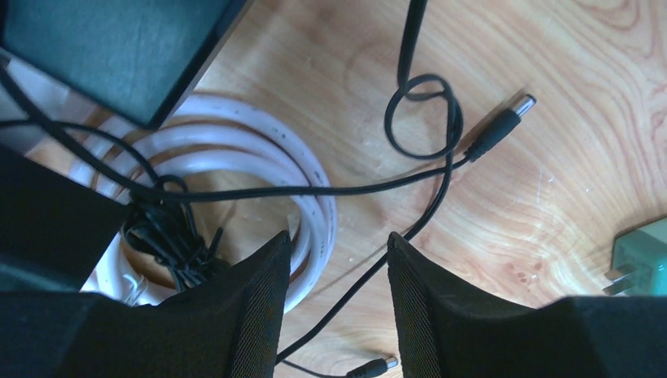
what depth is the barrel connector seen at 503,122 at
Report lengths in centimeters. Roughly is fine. It's about 14 cm away.
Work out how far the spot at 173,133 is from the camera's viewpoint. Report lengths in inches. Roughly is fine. 5 in.
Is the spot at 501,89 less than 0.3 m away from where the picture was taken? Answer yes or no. yes
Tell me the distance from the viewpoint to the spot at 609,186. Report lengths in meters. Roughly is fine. It's about 0.18 m away.
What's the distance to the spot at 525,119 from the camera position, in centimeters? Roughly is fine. Depth: 15 cm.
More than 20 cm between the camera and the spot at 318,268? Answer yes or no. no
